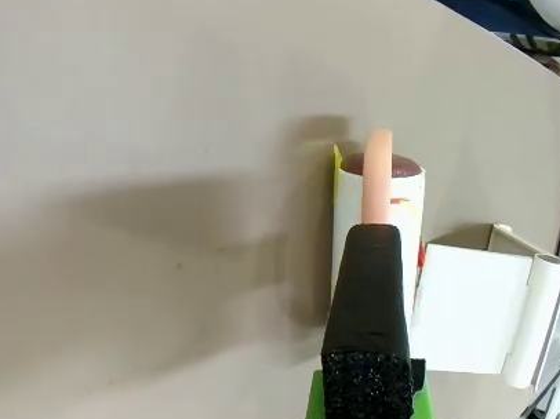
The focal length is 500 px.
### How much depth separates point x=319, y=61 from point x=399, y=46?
~39 millimeters

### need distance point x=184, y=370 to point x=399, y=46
~204 millimeters

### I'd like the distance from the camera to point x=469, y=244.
~403 millimeters

